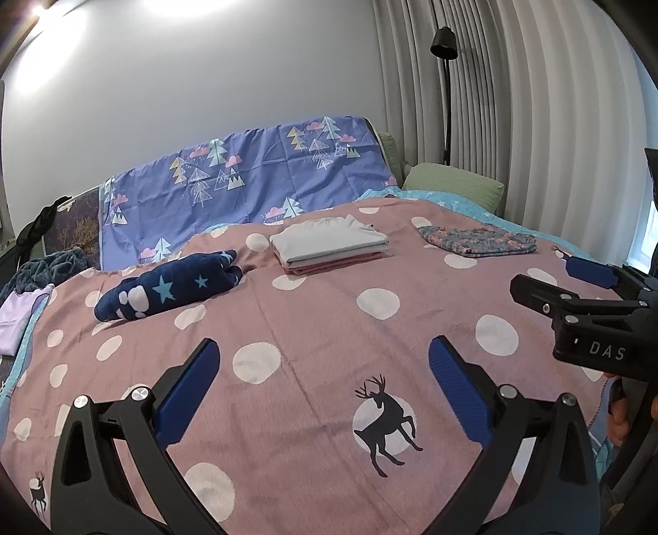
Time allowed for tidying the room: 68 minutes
> As seen in the photo, which lies farther from the camera: the green pillow at column 452, row 181 or the spot at column 291, row 227?
The green pillow at column 452, row 181
> Tell me the distance from the camera to the pink dotted blanket at column 321, row 329.
About 0.352 m
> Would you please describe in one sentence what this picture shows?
A bed with a spotted cover has several folded cloth items on it, with black gripper jaws in the foreground and a curtain and floor lamp behind.
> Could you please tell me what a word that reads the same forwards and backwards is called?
It is called a palindrome.
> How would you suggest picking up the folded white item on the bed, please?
Slide the jaws gently around the folded layers and lift it level so that it stays neatly folded.
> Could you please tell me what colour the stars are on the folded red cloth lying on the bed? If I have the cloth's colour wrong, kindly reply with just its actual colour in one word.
Navy
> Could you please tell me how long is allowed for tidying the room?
The time allowed for tidying the room is 68 minutes.
